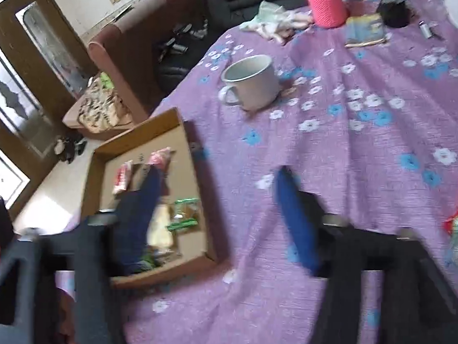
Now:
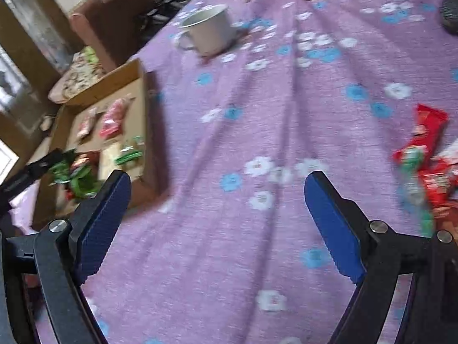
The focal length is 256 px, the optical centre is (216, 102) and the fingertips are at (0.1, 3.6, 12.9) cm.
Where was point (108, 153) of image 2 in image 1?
[154, 216]
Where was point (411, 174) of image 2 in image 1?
out of view
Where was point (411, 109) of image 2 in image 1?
[457, 176]
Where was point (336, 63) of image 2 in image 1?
[389, 128]
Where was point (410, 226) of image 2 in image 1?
[453, 283]
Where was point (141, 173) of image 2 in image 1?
[205, 248]
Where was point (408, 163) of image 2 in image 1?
[456, 232]
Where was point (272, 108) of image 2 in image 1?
[330, 176]
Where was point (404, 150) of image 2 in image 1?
[452, 219]
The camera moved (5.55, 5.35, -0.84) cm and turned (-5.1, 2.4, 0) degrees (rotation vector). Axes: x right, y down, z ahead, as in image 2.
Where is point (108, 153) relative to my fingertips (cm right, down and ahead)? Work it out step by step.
Same point in image 1: (154, 216)
Lens distortion: too large to triangulate
Depth ~ 33.3 cm
Right of the camera ~ -15.3 cm
Down from the camera ~ 7.2 cm
From the fingertips = (right, down, depth) - fingertips = (-15.3, 7.2, 33.3) - (0.1, 3.6, 12.9) = (-15.4, 3.6, 20.4) cm
If I closed now, would that point be between the fingertips? no
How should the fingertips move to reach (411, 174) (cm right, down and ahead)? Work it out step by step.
Same point in image 1: out of view, so can't triangulate
Depth ~ 14.2 cm
Right of the camera ~ 14.3 cm
Down from the camera ~ 5.3 cm
From the fingertips = (right, down, depth) - fingertips = (14.3, 5.3, 14.2) - (0.1, 3.6, 12.9) = (14.2, 1.7, 1.3) cm
If I closed now, would that point be between the fingertips? no
